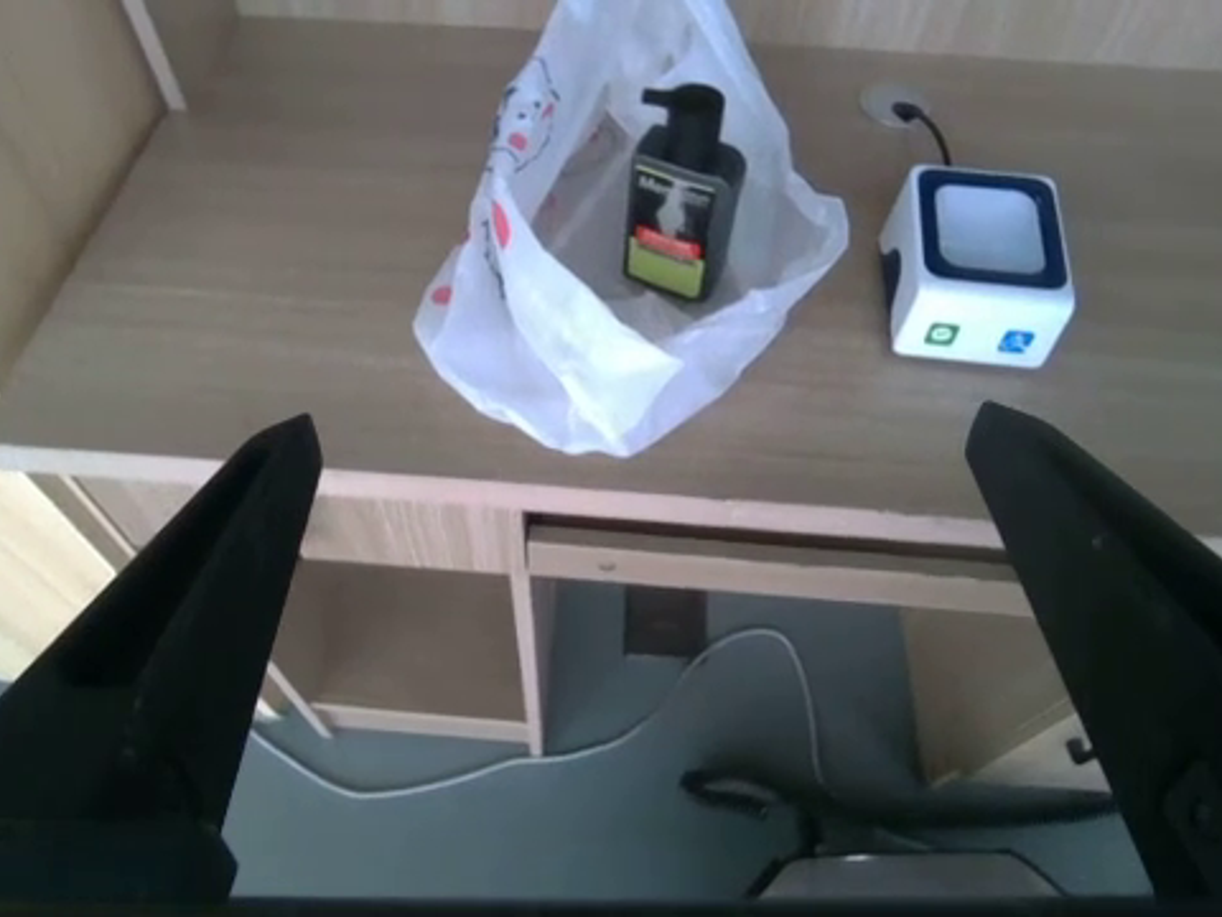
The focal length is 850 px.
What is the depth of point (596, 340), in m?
0.42
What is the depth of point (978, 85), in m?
0.70
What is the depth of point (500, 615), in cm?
106.7
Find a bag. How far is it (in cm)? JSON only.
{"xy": [589, 360], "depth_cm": 43.0}
